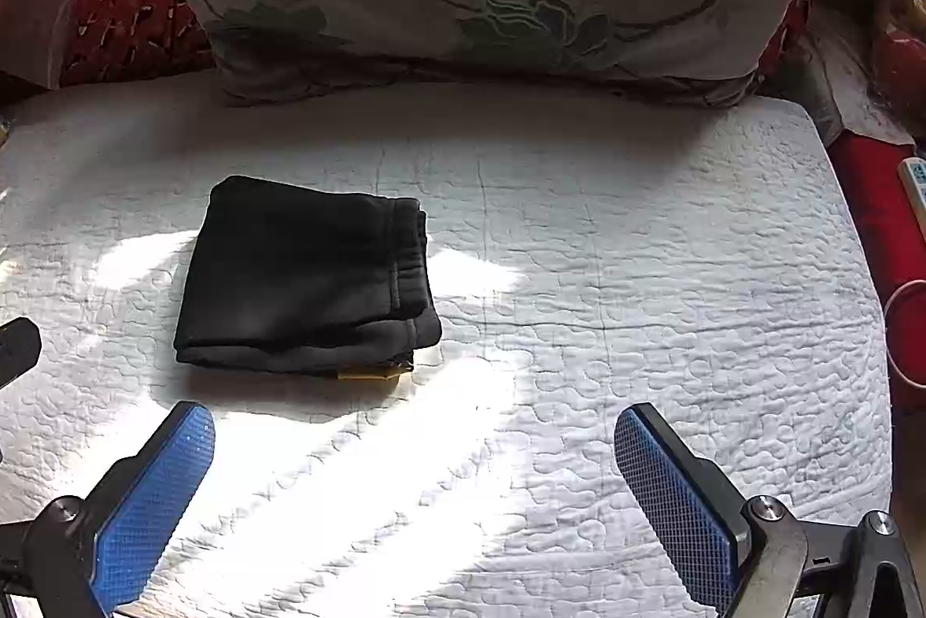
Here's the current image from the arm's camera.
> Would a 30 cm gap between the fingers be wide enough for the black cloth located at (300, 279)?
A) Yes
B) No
A)
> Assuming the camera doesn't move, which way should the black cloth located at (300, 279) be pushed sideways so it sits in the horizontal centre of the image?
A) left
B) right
B)
